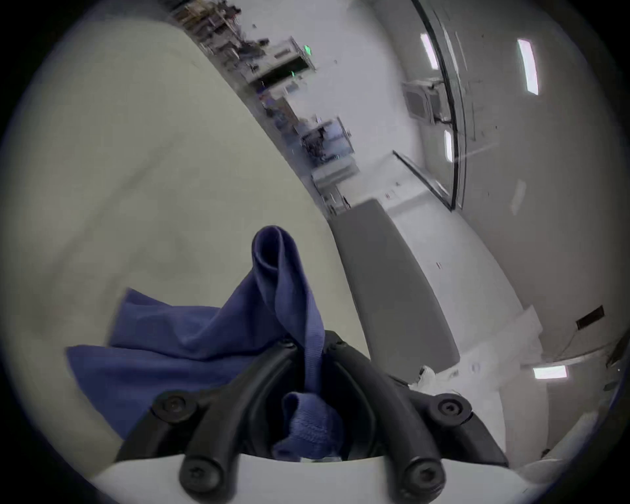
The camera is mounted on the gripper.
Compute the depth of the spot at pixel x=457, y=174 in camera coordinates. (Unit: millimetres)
3553 millimetres from the camera.

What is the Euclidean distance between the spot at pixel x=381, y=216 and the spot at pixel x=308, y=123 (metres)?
~6.406 metres

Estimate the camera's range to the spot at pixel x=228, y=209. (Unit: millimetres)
I'd estimate 376 millimetres.

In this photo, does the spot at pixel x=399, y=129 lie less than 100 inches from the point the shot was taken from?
no

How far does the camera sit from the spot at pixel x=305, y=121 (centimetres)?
That's 560.6 centimetres.

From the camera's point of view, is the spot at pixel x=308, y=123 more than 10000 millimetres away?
no

